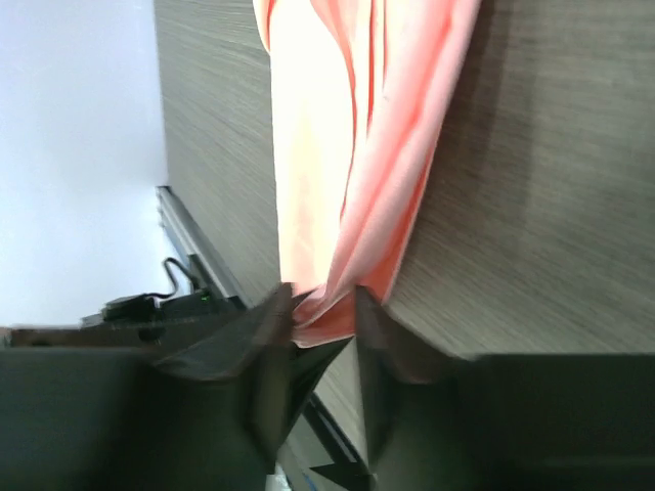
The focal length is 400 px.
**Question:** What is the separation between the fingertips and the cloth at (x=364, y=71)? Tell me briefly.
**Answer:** 10.6 cm.

